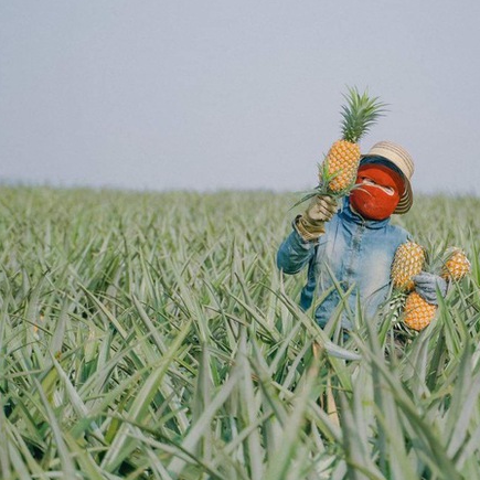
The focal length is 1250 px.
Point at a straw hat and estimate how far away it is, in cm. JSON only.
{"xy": [397, 163], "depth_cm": 416.7}
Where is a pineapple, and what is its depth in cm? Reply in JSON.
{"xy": [348, 141], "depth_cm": 385.6}
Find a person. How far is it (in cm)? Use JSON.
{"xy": [354, 242], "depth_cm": 417.8}
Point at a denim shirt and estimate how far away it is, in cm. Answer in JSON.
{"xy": [344, 264], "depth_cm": 414.8}
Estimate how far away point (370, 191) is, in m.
4.152
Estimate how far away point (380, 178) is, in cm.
418.4
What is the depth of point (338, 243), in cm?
416.9
